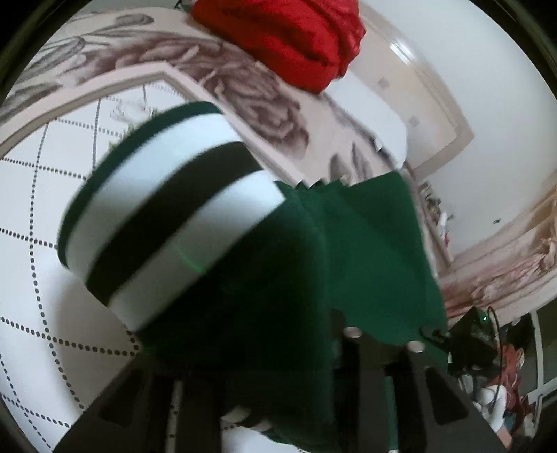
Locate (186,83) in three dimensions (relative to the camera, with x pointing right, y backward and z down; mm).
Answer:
(-157, -261, -246)

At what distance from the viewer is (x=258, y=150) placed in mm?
292

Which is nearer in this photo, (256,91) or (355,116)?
(256,91)

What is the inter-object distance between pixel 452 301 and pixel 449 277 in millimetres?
194

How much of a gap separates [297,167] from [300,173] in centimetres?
1.2

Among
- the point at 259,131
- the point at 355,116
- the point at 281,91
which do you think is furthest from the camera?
the point at 355,116

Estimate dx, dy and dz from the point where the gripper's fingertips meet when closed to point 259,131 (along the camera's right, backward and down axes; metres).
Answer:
(-0.037, -0.194, -0.205)

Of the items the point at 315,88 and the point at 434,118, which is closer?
the point at 315,88

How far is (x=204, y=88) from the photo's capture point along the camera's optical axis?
0.940ft

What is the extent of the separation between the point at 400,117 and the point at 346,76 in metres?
0.406

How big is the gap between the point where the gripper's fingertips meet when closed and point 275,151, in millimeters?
249

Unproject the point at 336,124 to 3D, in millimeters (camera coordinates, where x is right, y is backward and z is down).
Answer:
(181, -630, -363)

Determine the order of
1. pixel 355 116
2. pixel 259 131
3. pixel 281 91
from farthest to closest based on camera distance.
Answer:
pixel 355 116
pixel 281 91
pixel 259 131

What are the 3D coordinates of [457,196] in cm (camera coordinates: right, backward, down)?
(132.9, -119.4, -28.4)

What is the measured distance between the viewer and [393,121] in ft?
3.144

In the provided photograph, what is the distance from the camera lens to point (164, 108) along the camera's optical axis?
0.212m

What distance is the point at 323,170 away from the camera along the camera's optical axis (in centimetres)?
40.3

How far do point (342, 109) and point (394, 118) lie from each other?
0.484m

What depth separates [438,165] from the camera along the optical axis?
3.583 ft

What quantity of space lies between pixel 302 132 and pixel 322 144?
6.9 cm

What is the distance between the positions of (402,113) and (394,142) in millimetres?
310

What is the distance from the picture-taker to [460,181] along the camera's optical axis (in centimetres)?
111.3

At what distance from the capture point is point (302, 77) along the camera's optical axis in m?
0.506

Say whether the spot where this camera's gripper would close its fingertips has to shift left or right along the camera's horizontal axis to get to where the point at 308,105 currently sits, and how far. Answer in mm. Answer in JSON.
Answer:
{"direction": "right", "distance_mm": 80}

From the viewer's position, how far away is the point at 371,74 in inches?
34.11

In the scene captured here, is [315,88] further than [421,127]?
No
